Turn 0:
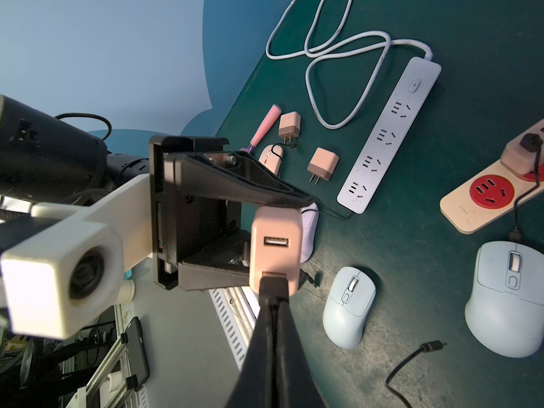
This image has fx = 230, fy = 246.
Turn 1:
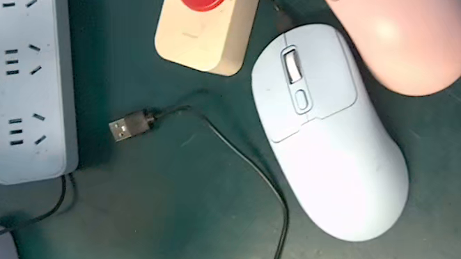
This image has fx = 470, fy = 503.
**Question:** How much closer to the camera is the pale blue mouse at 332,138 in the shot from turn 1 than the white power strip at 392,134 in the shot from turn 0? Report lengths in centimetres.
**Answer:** 10.8 centimetres.

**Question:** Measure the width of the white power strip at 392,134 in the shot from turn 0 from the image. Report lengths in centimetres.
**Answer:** 4.5 centimetres.

